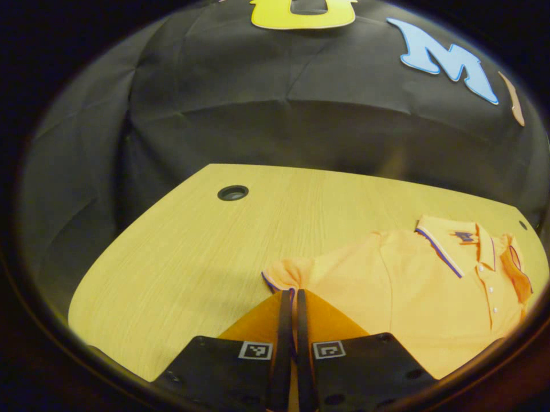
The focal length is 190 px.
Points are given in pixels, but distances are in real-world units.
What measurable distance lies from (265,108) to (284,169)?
19.3 cm

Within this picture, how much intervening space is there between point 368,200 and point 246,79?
1.469ft

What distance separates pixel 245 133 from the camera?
0.459 metres

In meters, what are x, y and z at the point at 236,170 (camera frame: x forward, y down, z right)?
(0.405, -0.091, -0.088)

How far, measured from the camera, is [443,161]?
31.2cm

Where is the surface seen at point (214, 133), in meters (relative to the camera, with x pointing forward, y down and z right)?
(0.479, -0.242, -0.181)

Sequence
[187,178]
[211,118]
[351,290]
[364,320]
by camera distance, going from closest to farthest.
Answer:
1. [364,320]
2. [351,290]
3. [211,118]
4. [187,178]

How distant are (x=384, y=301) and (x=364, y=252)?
0.240ft

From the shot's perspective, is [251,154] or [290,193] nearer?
[290,193]

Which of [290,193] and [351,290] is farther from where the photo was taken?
[290,193]

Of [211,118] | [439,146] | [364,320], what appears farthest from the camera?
[211,118]

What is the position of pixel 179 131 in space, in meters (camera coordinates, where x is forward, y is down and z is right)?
(0.499, -0.278, -0.320)

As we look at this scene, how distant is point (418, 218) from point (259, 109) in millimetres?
452

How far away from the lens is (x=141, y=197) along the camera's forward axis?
66.8cm

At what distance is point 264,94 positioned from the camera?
0.383 m

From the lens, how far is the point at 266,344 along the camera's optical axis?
0.067 metres

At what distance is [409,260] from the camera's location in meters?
0.169

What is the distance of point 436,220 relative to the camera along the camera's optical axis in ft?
0.703

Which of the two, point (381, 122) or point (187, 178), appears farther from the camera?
point (187, 178)

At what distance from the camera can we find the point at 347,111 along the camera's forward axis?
351 mm

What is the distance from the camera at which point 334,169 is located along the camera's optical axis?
44.3 cm

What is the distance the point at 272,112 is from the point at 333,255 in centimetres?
40.4

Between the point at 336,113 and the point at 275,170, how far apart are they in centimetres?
21.5
